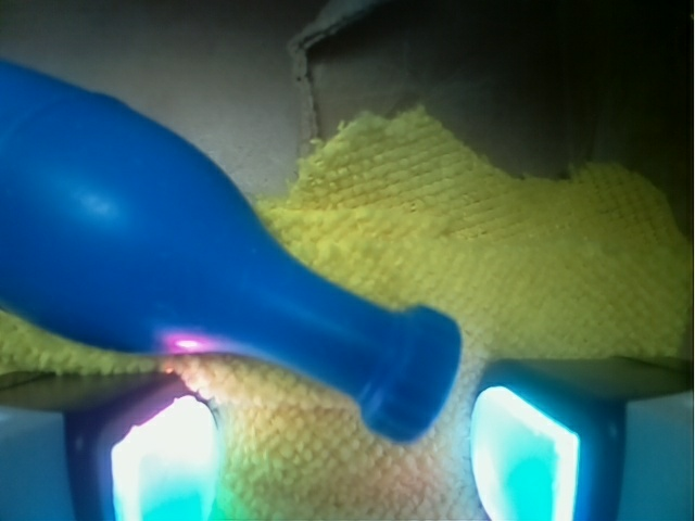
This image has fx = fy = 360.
**Question:** How far is the spot at (645, 347) from me, looking through this camera?
**Answer:** 7.0cm

**Question:** Are the camera and the spot at (25, 35) separated by more than 3cm?
**Answer:** yes

**Question:** how far away is the spot at (509, 286) from the camera in this shot
**Answer:** 7.1cm

**Question:** From this vantage point, how far off is the spot at (196, 68)?
**Answer:** 7.1cm

**Question:** Estimate the distance from the camera to the spot at (673, 65).
**Answer:** 7.0cm

